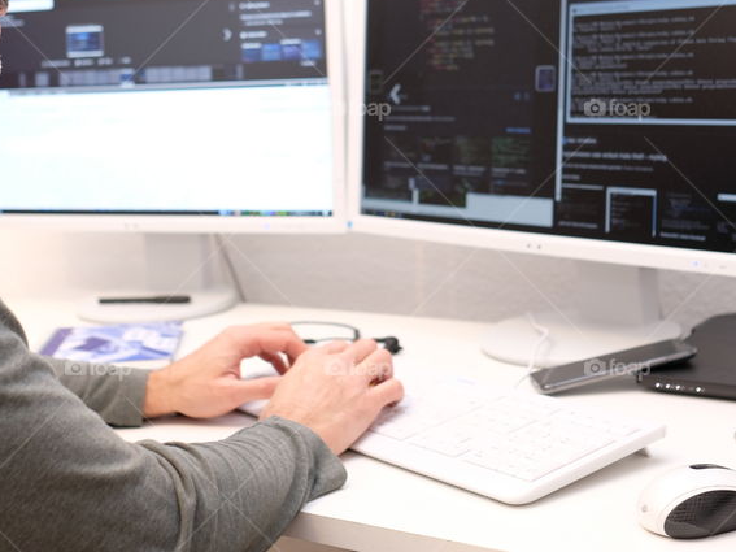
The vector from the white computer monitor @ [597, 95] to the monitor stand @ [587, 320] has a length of 0.25 metres.
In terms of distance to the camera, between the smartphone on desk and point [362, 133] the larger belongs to point [362, 133].
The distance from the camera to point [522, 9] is 1.50 metres.
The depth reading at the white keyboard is 1.18 metres.
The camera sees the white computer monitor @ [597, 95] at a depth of 1.44 metres.
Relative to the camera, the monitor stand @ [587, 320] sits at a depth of 1.53 metres.
